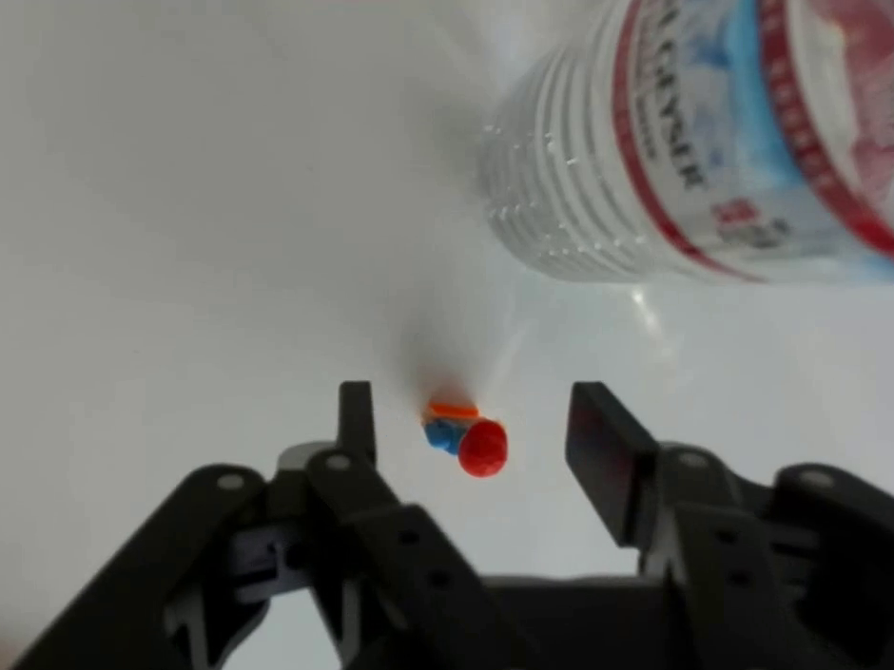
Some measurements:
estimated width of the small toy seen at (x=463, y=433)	13 millimeters.
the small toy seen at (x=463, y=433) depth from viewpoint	183 millimeters.
